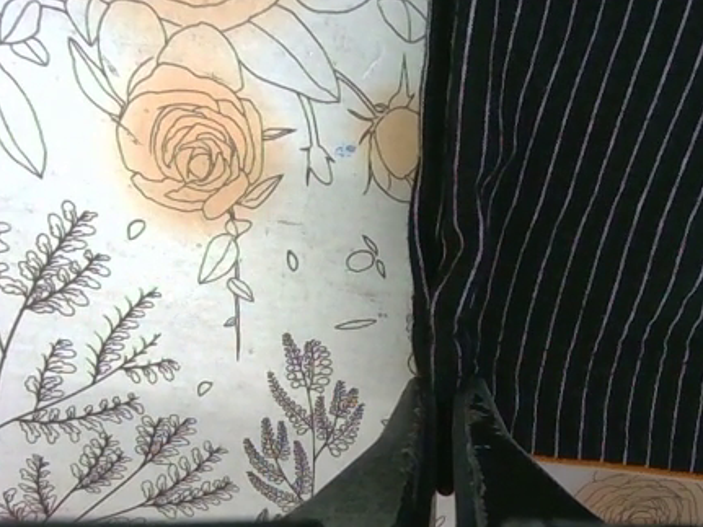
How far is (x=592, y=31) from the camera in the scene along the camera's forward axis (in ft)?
0.417

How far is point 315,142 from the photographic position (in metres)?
0.135

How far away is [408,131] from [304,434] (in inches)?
2.88

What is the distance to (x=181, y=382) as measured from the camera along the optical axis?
0.515 feet

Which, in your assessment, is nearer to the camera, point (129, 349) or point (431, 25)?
point (431, 25)

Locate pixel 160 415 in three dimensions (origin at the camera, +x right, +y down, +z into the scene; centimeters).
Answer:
(-4.1, 3.3, 16.0)

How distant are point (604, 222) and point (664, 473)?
70mm

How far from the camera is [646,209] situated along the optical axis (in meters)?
0.140

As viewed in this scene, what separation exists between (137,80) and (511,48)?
67 mm

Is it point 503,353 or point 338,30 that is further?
point 503,353

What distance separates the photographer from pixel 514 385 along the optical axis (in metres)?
0.157

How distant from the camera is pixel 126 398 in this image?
0.158 m

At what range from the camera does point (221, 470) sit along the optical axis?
16.7 centimetres

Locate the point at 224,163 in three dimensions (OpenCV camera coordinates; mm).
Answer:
(-23, -18, 137)

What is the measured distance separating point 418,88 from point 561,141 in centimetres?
3.1

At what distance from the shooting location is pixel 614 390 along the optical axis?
158 mm

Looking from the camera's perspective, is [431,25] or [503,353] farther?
[503,353]

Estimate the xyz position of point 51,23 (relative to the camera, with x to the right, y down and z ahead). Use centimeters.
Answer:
(-4.9, -4.0, 12.8)

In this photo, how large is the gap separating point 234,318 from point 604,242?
79mm

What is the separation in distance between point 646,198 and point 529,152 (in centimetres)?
2.7

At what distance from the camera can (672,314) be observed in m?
0.150
